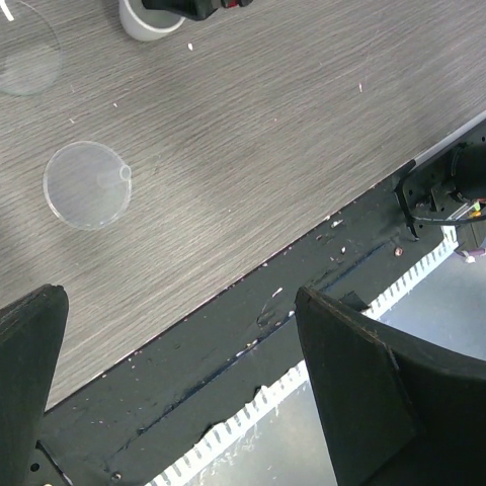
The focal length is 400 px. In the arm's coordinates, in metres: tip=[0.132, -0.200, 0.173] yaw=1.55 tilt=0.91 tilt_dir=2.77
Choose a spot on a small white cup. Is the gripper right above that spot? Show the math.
Small white cup: pixel (146, 25)
Spot straight below the gripper: (92, 261)
Gap right in the image: about 0.032 m
Gap up in the image: about 0.165 m
Image right, in the arm's axes = (cos(yaw), sin(yaw)) = (cos(1.55), sin(1.55)) = (0.021, 1.000)
Image up, in the arm's axes = (-sin(yaw), cos(yaw)) = (-1.000, 0.021)
Move = gap right * image right + gap up * image up = 0.032 * (0.021, 1.000) + 0.165 * (-1.000, 0.021) = (-0.164, 0.035) m
New position = tip + move = (0.132, -0.200) + (-0.164, 0.035) = (-0.032, -0.165) m
Distance to move = sqrt((-0.164)^2 + 0.035^2) = 0.168 m
Lined up (within 0.02 m)? 0.168 >= 0.02, so no
